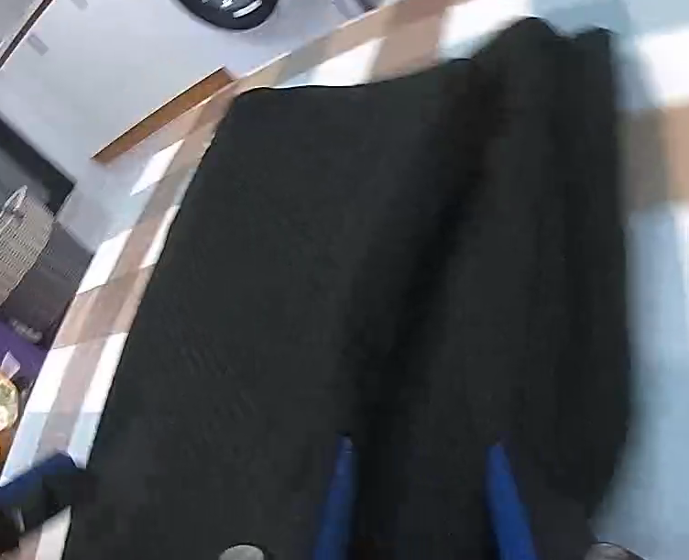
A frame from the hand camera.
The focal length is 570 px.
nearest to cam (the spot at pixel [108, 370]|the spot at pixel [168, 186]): The spot at pixel [108, 370]
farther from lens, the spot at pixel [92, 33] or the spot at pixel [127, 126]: The spot at pixel [127, 126]
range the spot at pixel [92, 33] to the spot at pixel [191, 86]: 0.521 metres
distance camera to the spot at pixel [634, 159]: 0.208 metres
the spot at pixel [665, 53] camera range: 0.234 metres
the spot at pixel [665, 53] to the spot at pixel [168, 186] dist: 0.439 metres
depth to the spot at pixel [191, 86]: 2.216 metres
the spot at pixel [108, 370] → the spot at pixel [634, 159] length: 0.358 metres
